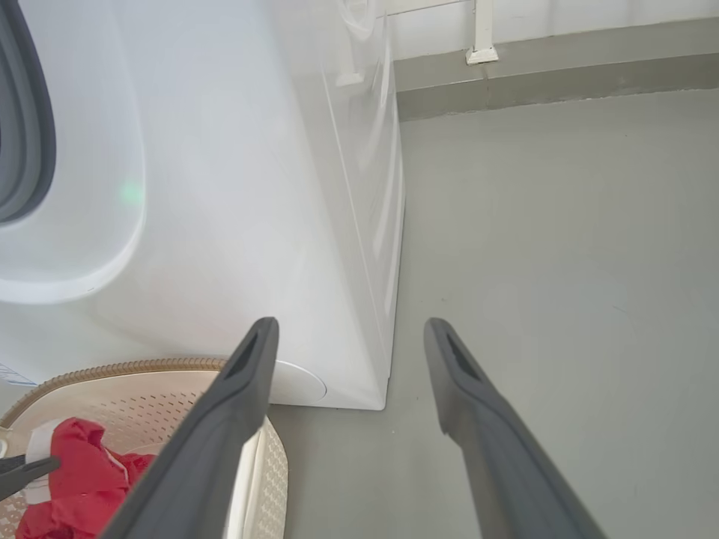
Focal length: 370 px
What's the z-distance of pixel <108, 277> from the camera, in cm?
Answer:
About 26.7 centimetres.
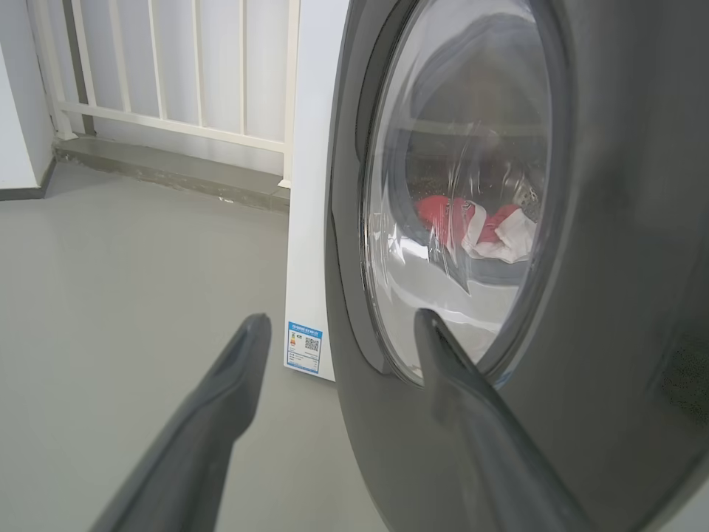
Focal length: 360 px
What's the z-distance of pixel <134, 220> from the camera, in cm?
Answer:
About 114.6 centimetres.
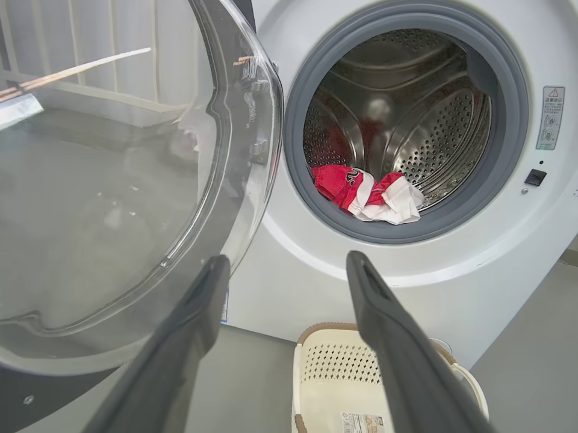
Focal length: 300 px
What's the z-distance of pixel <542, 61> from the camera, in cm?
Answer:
About 30.8 centimetres.
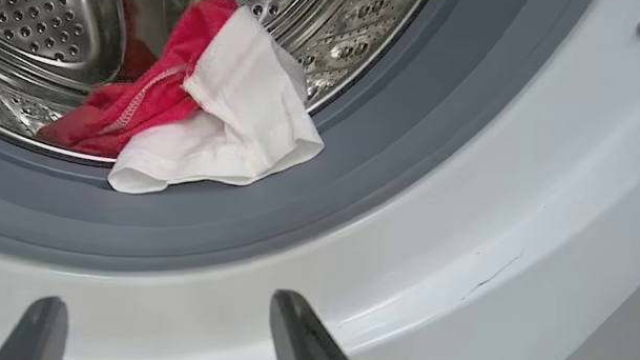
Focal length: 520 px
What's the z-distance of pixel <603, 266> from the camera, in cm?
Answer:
About 29.5 centimetres.
